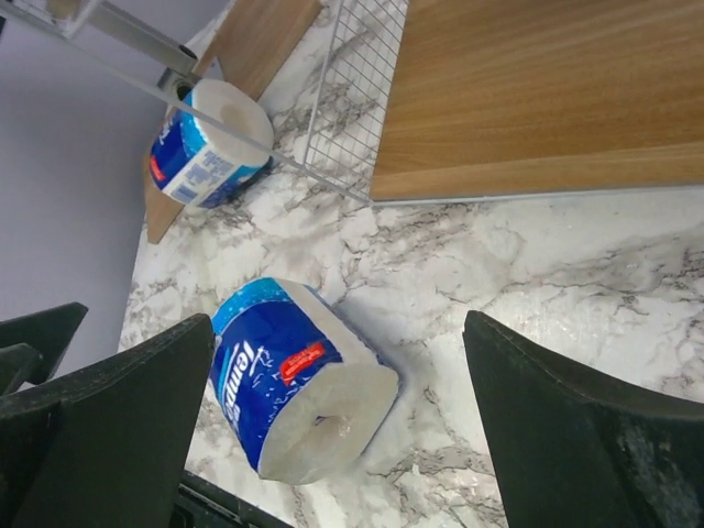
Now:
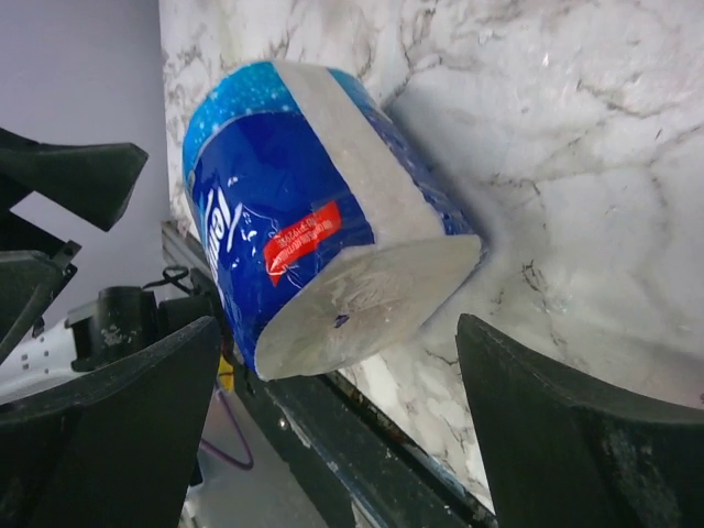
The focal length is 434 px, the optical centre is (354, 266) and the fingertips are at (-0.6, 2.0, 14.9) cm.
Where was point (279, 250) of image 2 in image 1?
[289, 366]
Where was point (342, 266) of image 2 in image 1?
[326, 374]
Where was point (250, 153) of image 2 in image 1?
[264, 321]
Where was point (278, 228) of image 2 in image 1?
[288, 355]
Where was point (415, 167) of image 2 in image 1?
[357, 333]
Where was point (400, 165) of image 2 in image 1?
[350, 330]
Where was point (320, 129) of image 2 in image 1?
[305, 310]
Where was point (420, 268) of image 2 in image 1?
[366, 388]
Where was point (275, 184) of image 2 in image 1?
[283, 334]
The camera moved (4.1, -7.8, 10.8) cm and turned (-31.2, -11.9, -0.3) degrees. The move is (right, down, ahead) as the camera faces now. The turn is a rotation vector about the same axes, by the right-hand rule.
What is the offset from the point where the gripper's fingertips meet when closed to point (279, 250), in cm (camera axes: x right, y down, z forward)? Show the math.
In image 1: (289, 366)
Lens distortion: small
Corrected for the turn = (289, 366) rotated by (31.2, 11.9, 0.3) degrees = (382, 122)
Shift in y = 122 - 250 = -128 px
Pixels from centre = 122 - 266 = -144 px
Depth = (focal length * move down - pixels from centre * move ahead) / shift = (434 * (-7.8) - (-144) * 10.8) / (-128) = (-3385.2 - (-1555.2)) / (-128) = -1830 / (-128) = 14.3 cm
Right of the camera = (x - centre x) * depth / focal length = (279 - 354) * 14.3 / 434 = -2.5 cm
Down from the camera = (y - centre y) * depth / focal length = (250 - 266) * 14.3 / 434 = -0.5 cm
From the fingertips = (right, down, depth) - fingertips = (-2.5, -0.5, 14.3) - (-0.6, 2.0, 14.9) = (-1.9, -2.5, -0.6) cm
Between the fingers? no
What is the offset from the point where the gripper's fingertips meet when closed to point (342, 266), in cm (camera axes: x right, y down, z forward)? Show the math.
In image 1: (326, 374)
Lens distortion: small
Corrected for the turn = (326, 374) rotated by (31.2, 11.9, 0.3) degrees = (419, 131)
Shift in y = 131 - 266 = -135 px
Pixels from centre = 131 - 266 = -135 px
Depth = (focal length * move down - pixels from centre * move ahead) / shift = (434 * (-7.8) - (-135) * 10.8) / (-135) = (-3385.2 - (-1458)) / (-135) = -1927.2 / (-135) = 14.3 cm
Right of the camera = (x - centre x) * depth / focal length = (342 - 354) * 14.3 / 434 = -0.4 cm
Down from the camera = (y - centre y) * depth / focal length = (266 - 266) * 14.3 / 434 = 0.0 cm
From the fingertips = (right, down, depth) - fingertips = (-0.4, 0.0, 14.3) - (-0.6, 2.0, 14.9) = (0.2, -2.0, -0.6) cm
Between the fingers? maybe
